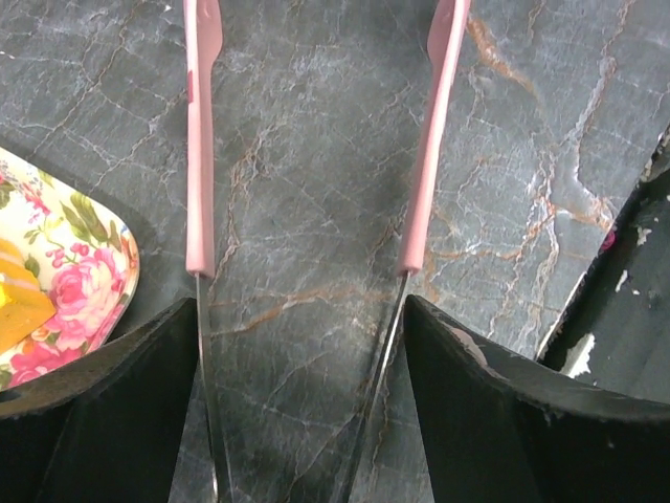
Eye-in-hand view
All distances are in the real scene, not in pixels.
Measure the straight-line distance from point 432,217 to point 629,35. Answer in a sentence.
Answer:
It comes to 116 millimetres.
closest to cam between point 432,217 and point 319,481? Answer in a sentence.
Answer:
It looks like point 319,481 is nearer.
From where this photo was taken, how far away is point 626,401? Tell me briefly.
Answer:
74 millimetres or so.
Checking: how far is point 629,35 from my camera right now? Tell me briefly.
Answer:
190 millimetres.
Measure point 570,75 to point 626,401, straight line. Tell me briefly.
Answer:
About 151 millimetres, straight-line.
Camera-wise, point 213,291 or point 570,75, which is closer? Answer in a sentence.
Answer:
Point 213,291 is closer to the camera.
